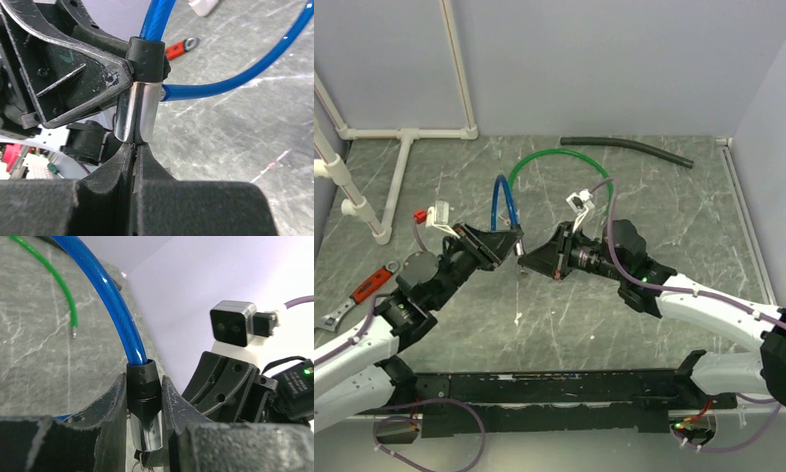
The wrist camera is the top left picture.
1. What depth does the camera see the chrome cylinder at column 138, row 115 at? Tell me briefly.
It's 4.7 inches away.
2. Which one is less deep in the scene, the surface at column 7, row 118 or the surface at column 108, row 116? Tell me briefly.
The surface at column 7, row 118, I think.
3. Is the camera more than 5.9 inches away from the surface at column 287, row 12? Return a boolean.
True
4. Estimate the camera's range to the surface at column 85, row 46. Tell me briefly.
Its depth is about 4.8 inches.
5. Could you work out the distance between the chrome cylinder at column 138, row 115 and the surface at column 285, row 76? Tell me briefly.
roughly 11.6 inches
